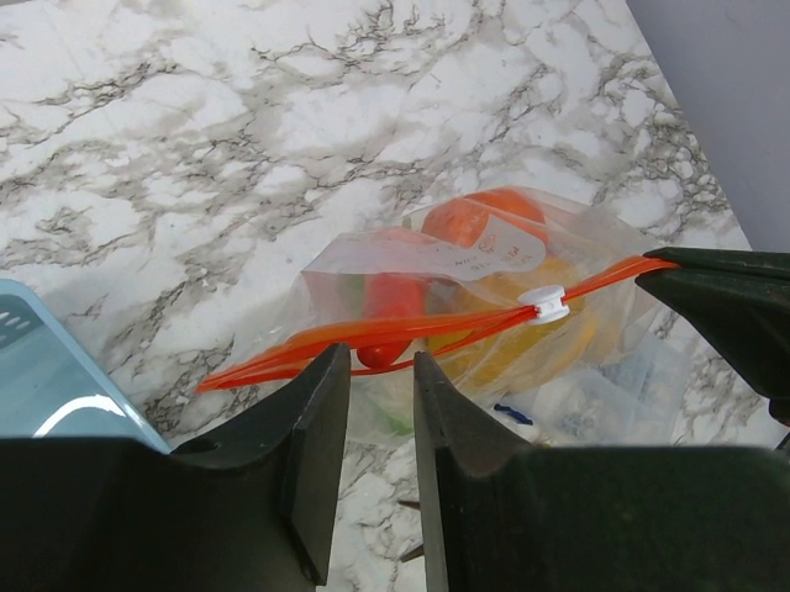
how far is the blue basket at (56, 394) in front of gripper along the direction its pointing
Spell it out. Answer: seventy-five millimetres
